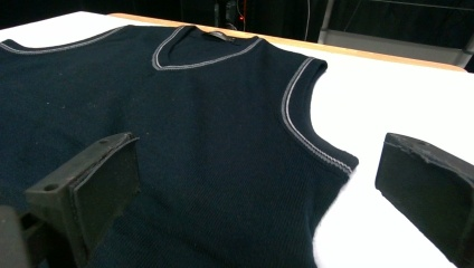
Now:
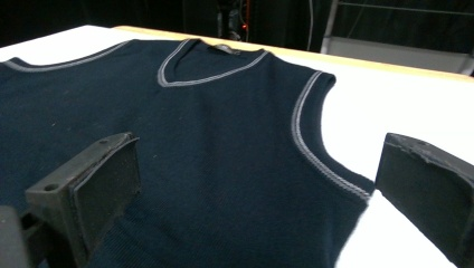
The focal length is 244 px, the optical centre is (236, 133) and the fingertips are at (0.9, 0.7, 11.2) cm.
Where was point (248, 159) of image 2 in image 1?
[238, 136]
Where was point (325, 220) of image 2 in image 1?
[308, 188]
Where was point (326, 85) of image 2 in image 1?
[318, 70]
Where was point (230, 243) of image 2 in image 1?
[217, 210]
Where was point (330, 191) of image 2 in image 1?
[314, 164]
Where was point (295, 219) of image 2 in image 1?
[279, 187]
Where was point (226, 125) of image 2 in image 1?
[217, 106]
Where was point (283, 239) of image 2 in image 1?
[267, 205]
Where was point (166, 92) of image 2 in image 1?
[159, 75]
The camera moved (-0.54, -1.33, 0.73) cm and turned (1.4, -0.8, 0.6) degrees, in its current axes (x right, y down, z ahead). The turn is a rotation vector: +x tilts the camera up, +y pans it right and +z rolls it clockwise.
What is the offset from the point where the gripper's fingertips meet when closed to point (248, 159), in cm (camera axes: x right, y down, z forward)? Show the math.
In image 1: (238, 136)
Lens distortion: small
With the camera's turn undone = (238, 136) rotated by (-1.4, 0.8, -0.6) degrees = (241, 142)
Shift in y = 142 - 159 = -17 px
Pixels from centre = 142 - 133 = 9 px
Depth = (focal length * move down - pixels from centre * move ahead) / shift = (244 * (-1.33) - 9 * 0.73) / (-17) = (-324.52 - 6.57) / (-17) = -331.09 / (-17) = 19.5 cm
Right of the camera = (x - centre x) * depth / focal length = (248 - 236) * 19.5 / 244 = 1.0 cm
Down from the camera = (y - centre y) * depth / focal length = (159 - 133) * 19.5 / 244 = 2.1 cm
From the fingertips = (right, down, depth) - fingertips = (1.0, 2.1, 19.5) - (0.9, 0.7, 11.2) = (0.1, 1.4, 8.3) cm
Between the fingers? no
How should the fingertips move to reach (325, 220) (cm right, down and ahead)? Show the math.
In image 1: (308, 188)
Lens distortion: small
With the camera's turn undone = (308, 188) rotated by (-1.4, 0.8, -0.6) degrees = (313, 194)
Shift in y = 194 - 220 = -26 px
Pixels from centre = 194 - 133 = 61 px
Depth = (focal length * move down - pixels from centre * move ahead) / shift = (244 * (-1.33) - 61 * 0.73) / (-26) = (-324.52 - 44.53) / (-26) = -369.05 / (-26) = 14.2 cm
Right of the camera = (x - centre x) * depth / focal length = (325 - 236) * 14.2 / 244 = 5.2 cm
Down from the camera = (y - centre y) * depth / focal length = (220 - 133) * 14.2 / 244 = 5.1 cm
From the fingertips = (right, down, depth) - fingertips = (5.2, 5.1, 14.2) - (0.9, 0.7, 11.2) = (4.3, 4.4, 3.0) cm
Between the fingers? no
